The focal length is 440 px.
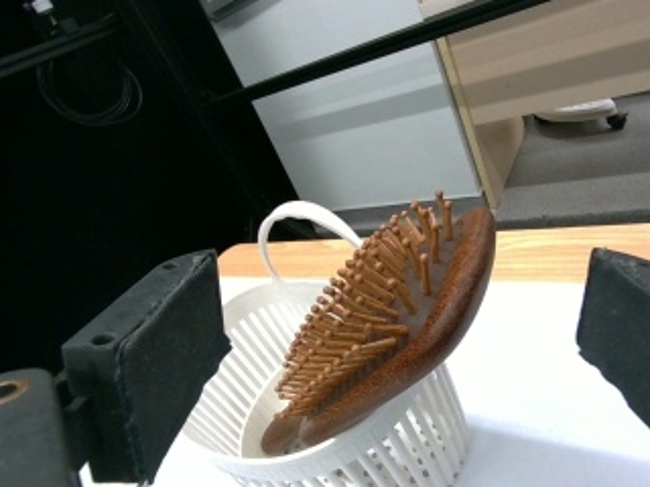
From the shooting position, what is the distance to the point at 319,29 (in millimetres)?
1372

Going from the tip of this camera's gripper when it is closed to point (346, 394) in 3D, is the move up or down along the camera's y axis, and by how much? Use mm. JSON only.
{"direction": "down", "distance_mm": 49}

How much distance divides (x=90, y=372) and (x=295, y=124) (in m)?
1.697

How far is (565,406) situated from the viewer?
24.2 cm

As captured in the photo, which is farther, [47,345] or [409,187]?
[409,187]

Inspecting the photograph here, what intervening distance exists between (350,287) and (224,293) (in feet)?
1.334

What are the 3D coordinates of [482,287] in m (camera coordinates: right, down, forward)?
(0.047, 0.013, 0.128)

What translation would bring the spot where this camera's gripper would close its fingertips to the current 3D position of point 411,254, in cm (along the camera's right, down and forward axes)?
(1.1, -0.3, 3.7)

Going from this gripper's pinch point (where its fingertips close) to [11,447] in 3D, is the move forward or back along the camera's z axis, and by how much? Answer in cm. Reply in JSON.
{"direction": "back", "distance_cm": 5.8}

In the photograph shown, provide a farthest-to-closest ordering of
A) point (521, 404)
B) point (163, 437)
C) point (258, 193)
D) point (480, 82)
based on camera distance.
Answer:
point (258, 193), point (480, 82), point (521, 404), point (163, 437)

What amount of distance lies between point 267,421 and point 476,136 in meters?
1.283

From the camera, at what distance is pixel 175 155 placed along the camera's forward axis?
1536mm

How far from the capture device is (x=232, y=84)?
4.590 ft

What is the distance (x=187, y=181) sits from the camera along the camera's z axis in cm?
157.2

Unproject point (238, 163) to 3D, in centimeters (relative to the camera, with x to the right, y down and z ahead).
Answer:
(-28.9, -27.2, 152.6)

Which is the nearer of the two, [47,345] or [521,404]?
[521,404]

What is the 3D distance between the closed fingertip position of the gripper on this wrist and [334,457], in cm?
10.8

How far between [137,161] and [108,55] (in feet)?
1.055

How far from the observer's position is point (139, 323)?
0.071 metres

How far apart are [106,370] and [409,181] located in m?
1.562

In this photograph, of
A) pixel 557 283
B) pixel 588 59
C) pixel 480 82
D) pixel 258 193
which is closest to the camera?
pixel 557 283

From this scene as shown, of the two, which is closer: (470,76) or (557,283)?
(557,283)

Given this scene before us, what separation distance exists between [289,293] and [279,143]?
156.5 cm

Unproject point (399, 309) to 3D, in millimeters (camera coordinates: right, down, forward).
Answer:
(25, 22, 146)

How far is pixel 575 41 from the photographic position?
3.573 ft

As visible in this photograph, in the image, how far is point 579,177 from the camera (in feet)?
4.660

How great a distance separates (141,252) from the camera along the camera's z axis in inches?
58.42
